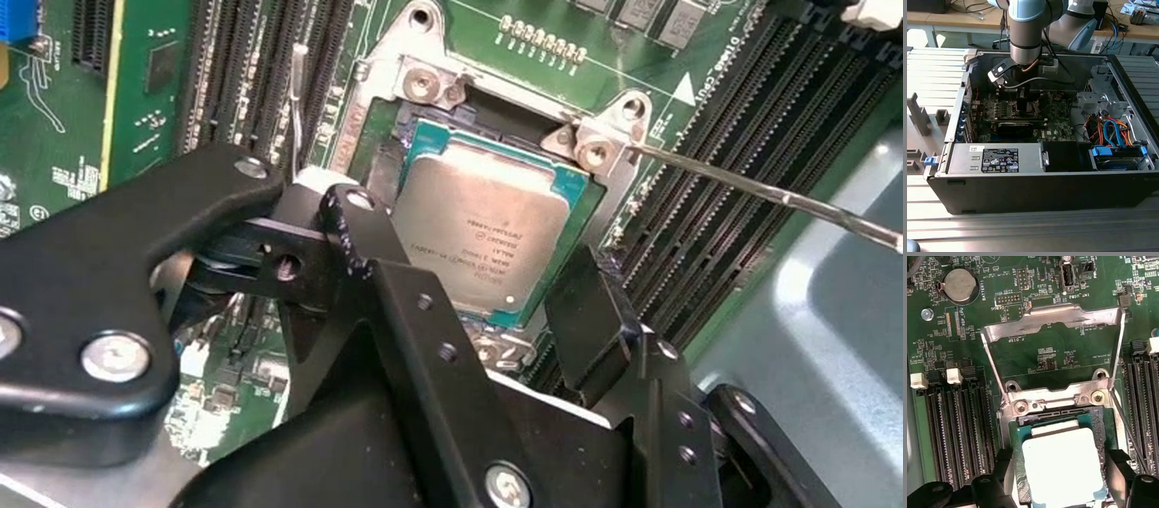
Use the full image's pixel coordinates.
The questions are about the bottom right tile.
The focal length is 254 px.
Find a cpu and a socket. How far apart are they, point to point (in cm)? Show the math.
Cpu: at (1062, 463), depth ≈ 14.8 cm
Socket: at (1008, 413), depth ≈ 15.4 cm
Difference in the image plane ≈ 4.3 cm
Depth difference = 15.4 − 14.8 = 0.6 cm
Straight-line distance = √(difference in the image plane² + depth difference²) = √(4.3² + 0.6²) = 4.3 cm
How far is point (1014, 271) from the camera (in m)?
0.159
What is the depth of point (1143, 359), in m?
0.153
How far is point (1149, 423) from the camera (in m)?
0.155
